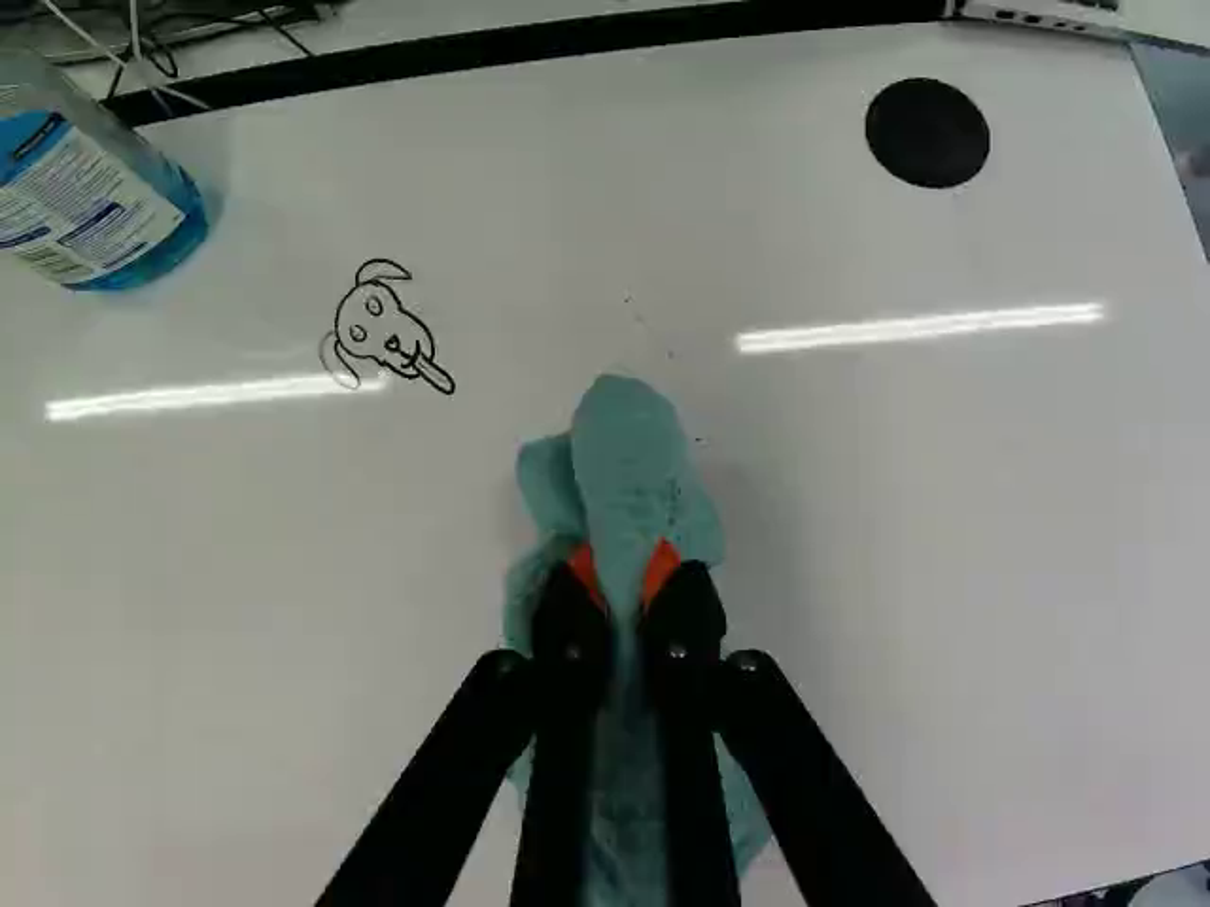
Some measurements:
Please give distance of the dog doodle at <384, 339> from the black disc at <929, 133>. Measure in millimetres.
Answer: 411
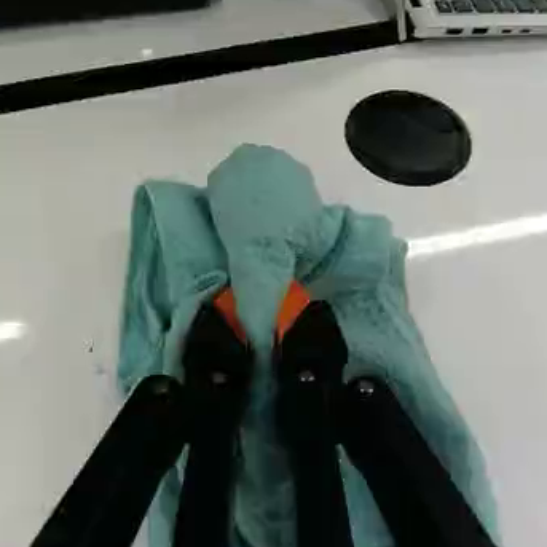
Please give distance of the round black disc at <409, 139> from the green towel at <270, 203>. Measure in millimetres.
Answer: 158
